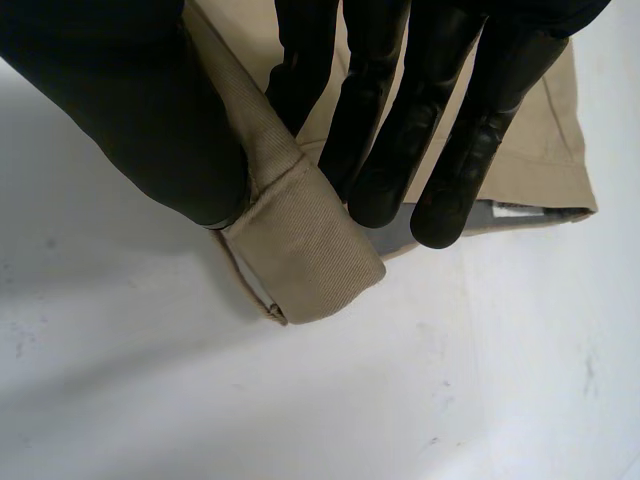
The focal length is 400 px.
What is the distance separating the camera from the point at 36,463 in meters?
0.130

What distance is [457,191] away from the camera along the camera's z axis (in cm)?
11.1

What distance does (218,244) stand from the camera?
17.0cm

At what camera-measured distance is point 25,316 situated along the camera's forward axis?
13.2cm

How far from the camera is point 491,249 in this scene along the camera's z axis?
0.286 metres

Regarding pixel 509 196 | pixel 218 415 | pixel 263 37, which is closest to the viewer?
pixel 218 415

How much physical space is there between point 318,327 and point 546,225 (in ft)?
0.795

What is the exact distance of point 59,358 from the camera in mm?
136

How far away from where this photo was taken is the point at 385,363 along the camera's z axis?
0.720 ft

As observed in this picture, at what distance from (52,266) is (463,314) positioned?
23.1 centimetres

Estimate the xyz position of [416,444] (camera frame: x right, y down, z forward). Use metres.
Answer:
(0.058, 0.121, 0.227)

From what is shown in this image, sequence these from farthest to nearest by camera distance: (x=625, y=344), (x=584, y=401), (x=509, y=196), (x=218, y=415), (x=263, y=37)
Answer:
(x=625, y=344)
(x=584, y=401)
(x=509, y=196)
(x=263, y=37)
(x=218, y=415)

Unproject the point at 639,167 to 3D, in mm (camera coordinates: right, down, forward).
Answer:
(388, -83, 468)

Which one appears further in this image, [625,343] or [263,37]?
[625,343]

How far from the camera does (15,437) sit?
0.421ft

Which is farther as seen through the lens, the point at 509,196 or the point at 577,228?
the point at 577,228

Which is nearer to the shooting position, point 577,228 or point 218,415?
point 218,415

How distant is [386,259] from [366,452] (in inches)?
4.08

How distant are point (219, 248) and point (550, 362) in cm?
29.1

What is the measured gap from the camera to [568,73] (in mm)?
336

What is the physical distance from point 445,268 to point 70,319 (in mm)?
207

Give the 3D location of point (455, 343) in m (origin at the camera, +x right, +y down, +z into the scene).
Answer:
(0.090, 0.069, 0.254)

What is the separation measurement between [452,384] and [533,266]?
0.429ft
